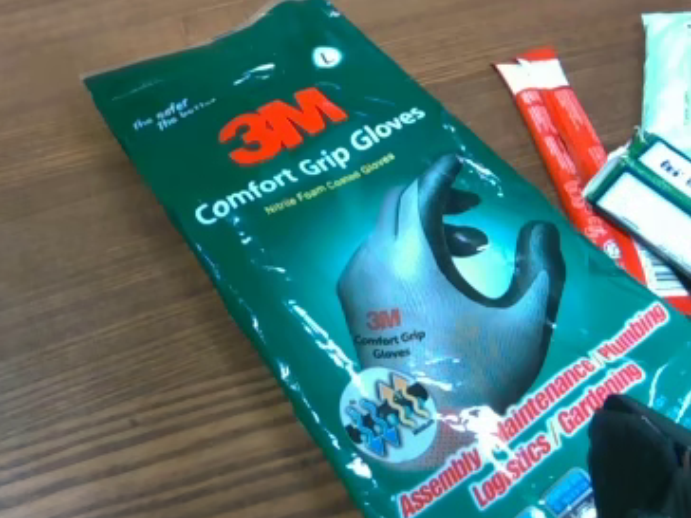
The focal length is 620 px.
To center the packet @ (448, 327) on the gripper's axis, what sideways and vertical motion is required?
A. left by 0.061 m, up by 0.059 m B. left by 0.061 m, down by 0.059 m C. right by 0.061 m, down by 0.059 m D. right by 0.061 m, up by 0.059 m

C. right by 0.061 m, down by 0.059 m

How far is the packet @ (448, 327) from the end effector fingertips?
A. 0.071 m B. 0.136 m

B. 0.136 m

